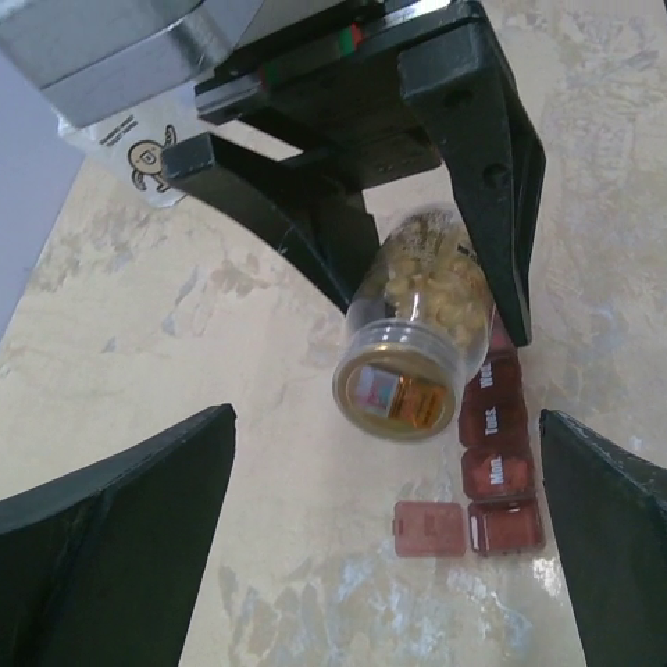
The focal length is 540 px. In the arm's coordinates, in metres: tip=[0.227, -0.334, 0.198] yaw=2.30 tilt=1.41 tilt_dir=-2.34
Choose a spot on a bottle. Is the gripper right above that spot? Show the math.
Bottle: at (421, 311)
Spot straight below the gripper: (529, 538)
Offset right in the image: about 0.008 m, ignoring height (the point only appears left of the landing spot because of the viewpoint)
Offset up in the image: about 0.039 m
Image right, in the arm's axes = (cos(yaw), sin(yaw)) = (cos(2.30), sin(2.30)) = (-0.666, 0.746)
Image up, in the arm's axes = (-sin(yaw), cos(yaw)) = (-0.746, -0.666)
Move = offset right * image right + offset up * image up = 0.008 * (-0.666, 0.746) + 0.039 * (-0.746, -0.666) = (-0.034, -0.020) m
Target = tip + move = (0.227, -0.334) + (-0.034, -0.020) = (0.193, -0.354) m
Length of the move = sqrt((-0.034)^2 + (-0.020)^2) = 0.039 m
Lined up (within 0.02 m)? 0.039 >= 0.02, so no
